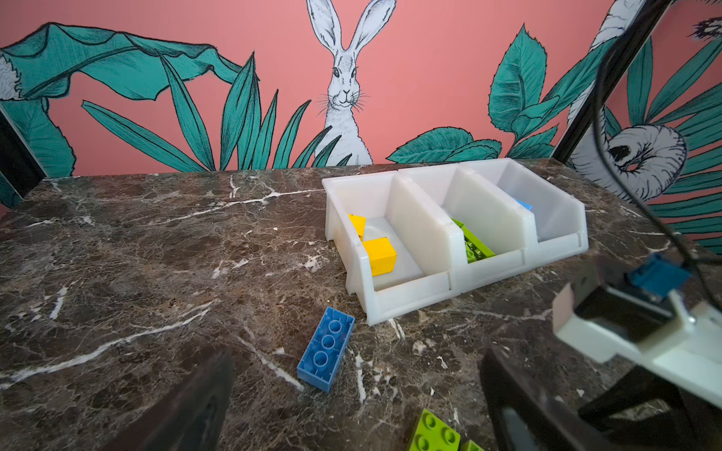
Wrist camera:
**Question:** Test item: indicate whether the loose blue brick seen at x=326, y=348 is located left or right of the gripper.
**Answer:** left

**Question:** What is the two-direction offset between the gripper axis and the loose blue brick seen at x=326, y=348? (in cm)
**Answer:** left: 2.3 centimetres; down: 12.1 centimetres

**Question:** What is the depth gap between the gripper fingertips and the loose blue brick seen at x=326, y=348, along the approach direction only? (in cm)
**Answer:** 10.0 centimetres

